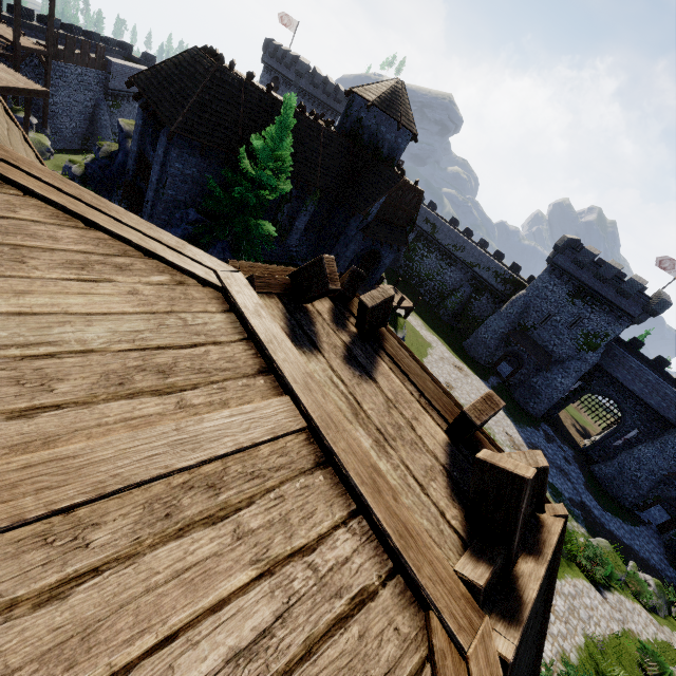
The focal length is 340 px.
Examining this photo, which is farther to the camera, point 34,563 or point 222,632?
point 222,632

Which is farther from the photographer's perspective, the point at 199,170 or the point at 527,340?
the point at 527,340

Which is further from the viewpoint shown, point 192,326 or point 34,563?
point 192,326

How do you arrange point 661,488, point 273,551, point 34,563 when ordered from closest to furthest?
point 34,563 → point 273,551 → point 661,488

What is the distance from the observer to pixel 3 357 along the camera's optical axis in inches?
56.8

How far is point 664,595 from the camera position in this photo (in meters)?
21.9

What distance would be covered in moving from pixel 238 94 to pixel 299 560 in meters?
21.9

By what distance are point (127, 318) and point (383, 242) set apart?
2704cm

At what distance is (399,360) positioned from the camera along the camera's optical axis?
10.0 ft

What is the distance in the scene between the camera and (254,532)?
4.68 ft

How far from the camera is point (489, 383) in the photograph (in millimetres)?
40062

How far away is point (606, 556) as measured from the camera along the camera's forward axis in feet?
71.1

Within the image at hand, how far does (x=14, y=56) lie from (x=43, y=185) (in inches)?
1480

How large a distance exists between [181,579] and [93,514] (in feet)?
1.27

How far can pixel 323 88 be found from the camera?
51.1m

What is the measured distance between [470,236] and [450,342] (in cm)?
1885

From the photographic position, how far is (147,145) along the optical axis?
1922 cm

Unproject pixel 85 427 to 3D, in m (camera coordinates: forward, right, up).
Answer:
(1.40, -1.05, -0.37)

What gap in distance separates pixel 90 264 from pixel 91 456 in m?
1.36

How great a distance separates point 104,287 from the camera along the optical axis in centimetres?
203

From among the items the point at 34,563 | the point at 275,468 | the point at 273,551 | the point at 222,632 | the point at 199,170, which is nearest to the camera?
the point at 34,563

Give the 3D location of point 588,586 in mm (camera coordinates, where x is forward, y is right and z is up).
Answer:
(17969, 13336, -13224)

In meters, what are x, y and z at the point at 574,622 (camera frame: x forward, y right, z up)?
(15.27, 10.66, -12.86)
